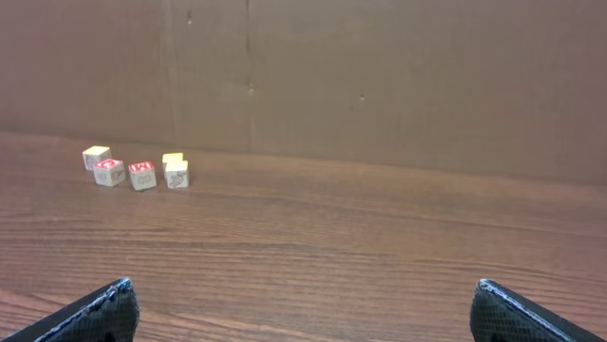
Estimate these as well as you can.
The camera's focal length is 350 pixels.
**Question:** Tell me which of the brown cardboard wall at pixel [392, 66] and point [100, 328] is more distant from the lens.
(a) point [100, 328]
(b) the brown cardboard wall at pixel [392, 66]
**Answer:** b

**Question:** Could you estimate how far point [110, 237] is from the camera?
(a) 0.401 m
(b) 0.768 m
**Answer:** a

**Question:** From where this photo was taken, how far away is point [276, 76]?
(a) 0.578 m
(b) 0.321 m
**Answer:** a

